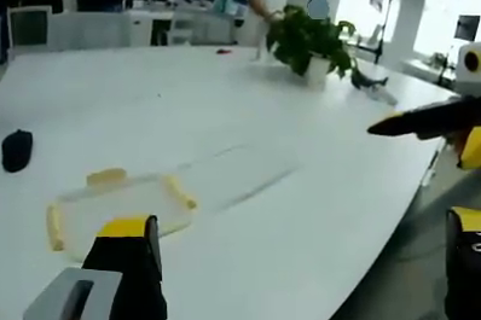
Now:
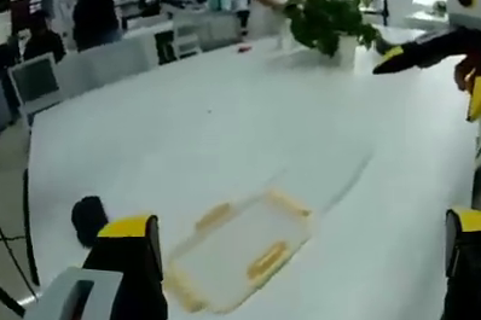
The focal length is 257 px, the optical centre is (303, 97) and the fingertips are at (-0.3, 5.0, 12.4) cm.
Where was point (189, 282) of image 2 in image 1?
[63, 225]
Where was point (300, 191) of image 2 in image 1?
[197, 184]
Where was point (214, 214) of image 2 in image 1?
[107, 174]
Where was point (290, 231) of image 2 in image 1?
[170, 215]
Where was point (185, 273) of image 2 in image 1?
[62, 217]
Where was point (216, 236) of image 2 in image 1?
[105, 197]
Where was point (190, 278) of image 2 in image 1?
[64, 222]
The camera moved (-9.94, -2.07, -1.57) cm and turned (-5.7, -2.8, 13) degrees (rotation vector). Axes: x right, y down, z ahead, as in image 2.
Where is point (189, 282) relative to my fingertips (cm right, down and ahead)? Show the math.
Same point in image 1: (63, 225)
Lens distortion: too large to triangulate
Depth ≈ 21.2 cm
Right of the camera ≈ -12.8 cm
Down from the camera ≈ 20.8 cm
Offset = (right, down, depth) − fingertips = (-12.8, 20.8, 21.2) − (-0.3, 5.0, 12.4) = (-12.5, 15.8, 8.8) cm
Between the fingers? no
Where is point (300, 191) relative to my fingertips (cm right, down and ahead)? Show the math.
Same point in image 1: (197, 184)
Lens distortion: too large to triangulate
Depth ≈ 36.5 cm
Right of the camera ≈ -0.5 cm
Down from the camera ≈ 13.9 cm
Offset = (right, down, depth) − fingertips = (-0.5, 13.9, 36.5) − (-0.3, 5.0, 12.4) = (-0.2, 8.9, 24.1) cm
Between the fingers? no
